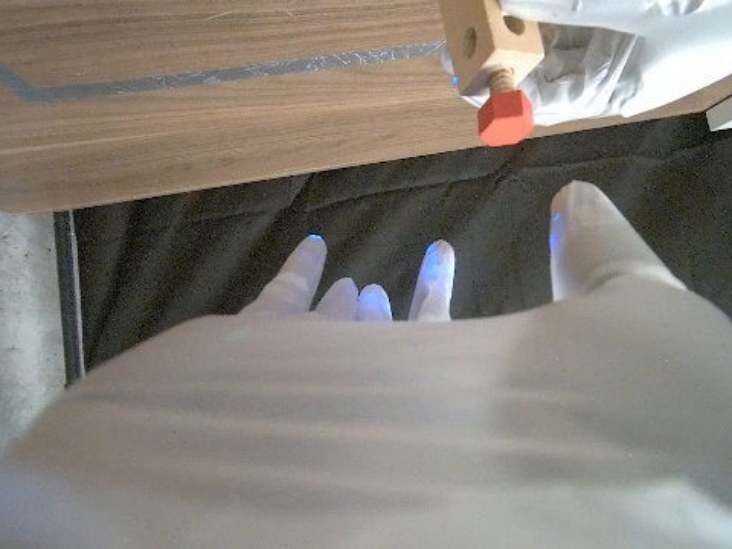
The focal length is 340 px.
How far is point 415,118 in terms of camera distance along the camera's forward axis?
0.508 metres

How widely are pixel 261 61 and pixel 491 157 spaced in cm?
45.1

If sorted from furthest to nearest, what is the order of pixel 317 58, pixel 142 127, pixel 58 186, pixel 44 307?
pixel 44 307 → pixel 58 186 → pixel 142 127 → pixel 317 58

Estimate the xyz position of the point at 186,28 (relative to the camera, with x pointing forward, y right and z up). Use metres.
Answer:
(0.315, -0.149, 0.193)

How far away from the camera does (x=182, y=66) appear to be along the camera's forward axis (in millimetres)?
355

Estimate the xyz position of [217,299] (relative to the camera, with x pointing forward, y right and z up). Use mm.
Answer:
(608, -247, -40)

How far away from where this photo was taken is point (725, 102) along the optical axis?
63.0 centimetres

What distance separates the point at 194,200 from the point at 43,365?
335 mm

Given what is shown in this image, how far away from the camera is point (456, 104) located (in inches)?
19.25

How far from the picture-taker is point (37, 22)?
0.295 meters

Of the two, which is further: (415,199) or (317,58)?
(415,199)

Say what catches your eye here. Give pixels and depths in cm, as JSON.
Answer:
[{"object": "red-headed screw", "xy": [500, 112], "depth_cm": 14.5}]

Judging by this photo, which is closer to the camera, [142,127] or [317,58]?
[317,58]

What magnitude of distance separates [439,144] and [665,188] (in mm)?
512

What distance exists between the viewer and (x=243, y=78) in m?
0.382

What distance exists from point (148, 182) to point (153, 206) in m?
0.075

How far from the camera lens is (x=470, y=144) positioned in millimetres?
624

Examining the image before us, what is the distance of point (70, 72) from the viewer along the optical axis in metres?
0.344
